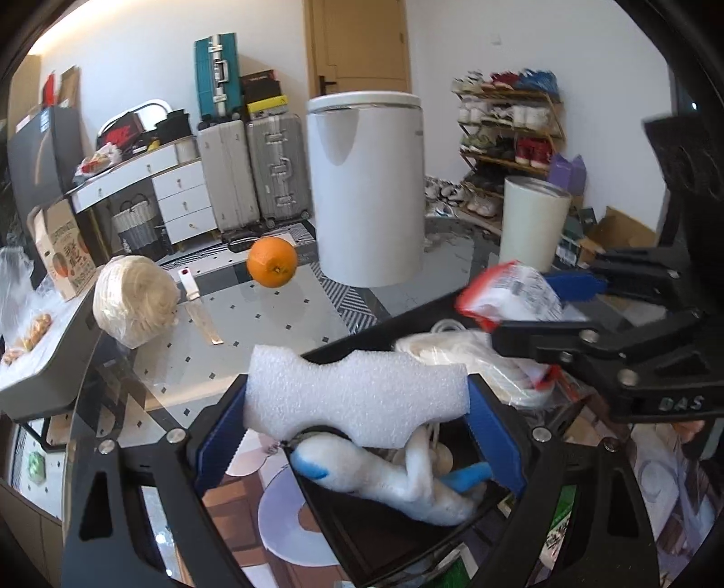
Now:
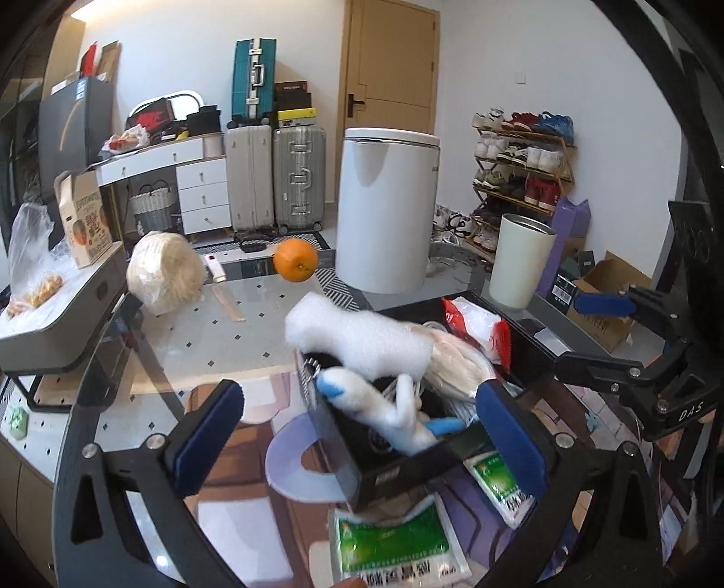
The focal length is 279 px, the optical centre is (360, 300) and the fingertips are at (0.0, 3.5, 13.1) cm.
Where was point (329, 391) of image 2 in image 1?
[308, 473]
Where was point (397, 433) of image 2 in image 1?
[413, 506]
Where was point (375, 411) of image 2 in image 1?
[378, 485]
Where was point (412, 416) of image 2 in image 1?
[426, 489]
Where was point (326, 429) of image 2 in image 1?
[314, 503]
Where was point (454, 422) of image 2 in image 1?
[482, 468]
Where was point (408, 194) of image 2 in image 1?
[390, 167]
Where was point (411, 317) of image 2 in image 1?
[417, 324]
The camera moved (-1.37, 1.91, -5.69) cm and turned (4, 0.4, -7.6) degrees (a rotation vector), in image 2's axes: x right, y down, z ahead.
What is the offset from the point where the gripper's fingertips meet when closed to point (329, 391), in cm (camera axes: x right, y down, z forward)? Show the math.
In image 1: (308, 473)
Lens distortion: too large to triangulate
Depth ≈ 14.0 cm
Right of the camera ≈ -1.6 cm
Down from the camera ≈ 4.8 cm
From the fingertips = (right, down, depth) - fingertips = (-1.6, 4.8, 14.0) - (0.0, 3.5, 13.1) = (-1.6, 1.3, 0.9) cm
Between the fingers? maybe
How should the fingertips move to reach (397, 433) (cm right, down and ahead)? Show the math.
In image 1: (413, 506)
Lens distortion: too large to triangulate
Depth ≈ 13.9 cm
Right of the camera ≈ 2.0 cm
Down from the camera ≈ 7.3 cm
From the fingertips = (right, down, depth) - fingertips = (2.0, 7.3, 13.9) - (0.0, 3.5, 13.1) = (2.0, 3.8, 0.8) cm
Between the fingers? no
